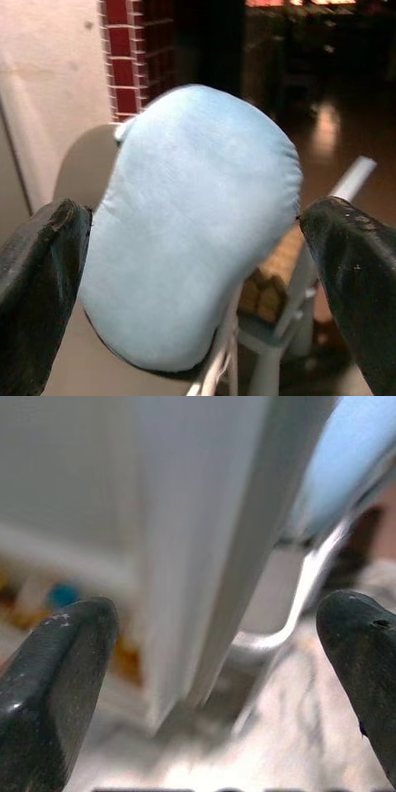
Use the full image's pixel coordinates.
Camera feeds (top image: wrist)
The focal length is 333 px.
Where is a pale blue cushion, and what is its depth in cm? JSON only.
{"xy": [194, 222], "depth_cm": 48.7}
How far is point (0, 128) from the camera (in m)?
0.89
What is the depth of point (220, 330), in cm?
59.3
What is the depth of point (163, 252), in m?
0.51
